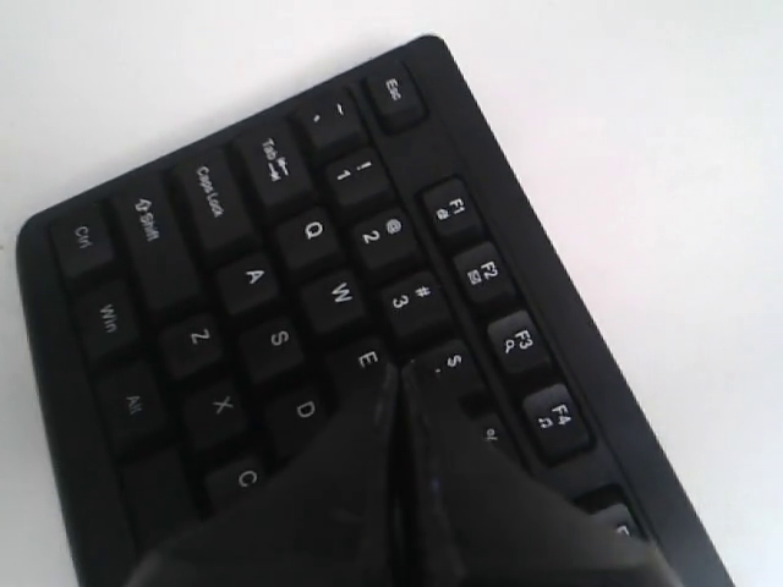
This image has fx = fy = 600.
The lateral shift required before the jaws line up with the keyboard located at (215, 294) is 5 centimetres to the left.
Along the gripper's pointing direction, the keyboard lies ahead of the fingertips by 5 centimetres.
To aim directly at the keyboard, the end effector must shift, in its own camera frame, up.
